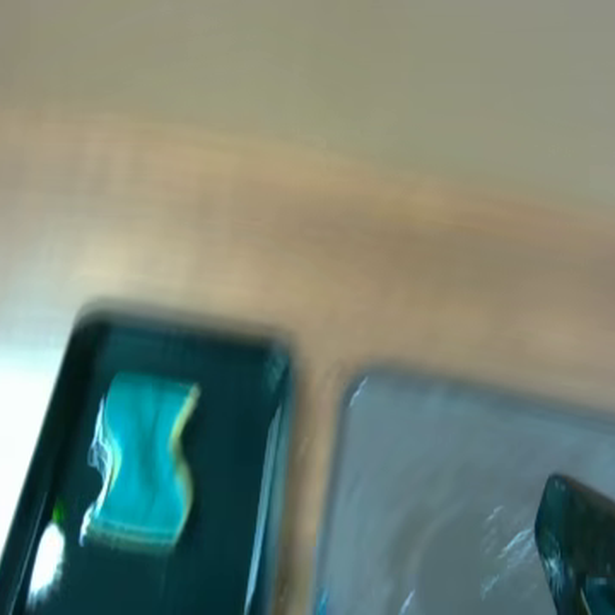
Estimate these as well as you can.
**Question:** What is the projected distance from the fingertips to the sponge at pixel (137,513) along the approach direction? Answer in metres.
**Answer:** 0.230 metres

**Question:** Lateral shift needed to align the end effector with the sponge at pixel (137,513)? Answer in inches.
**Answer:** 3.6 inches to the left

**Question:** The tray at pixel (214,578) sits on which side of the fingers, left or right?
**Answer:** left

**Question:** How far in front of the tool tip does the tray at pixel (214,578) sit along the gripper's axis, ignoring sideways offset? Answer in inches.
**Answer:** 8.3 inches

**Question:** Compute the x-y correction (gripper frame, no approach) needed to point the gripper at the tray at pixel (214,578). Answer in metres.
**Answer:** 0.036 metres to the left, then 0.289 metres down

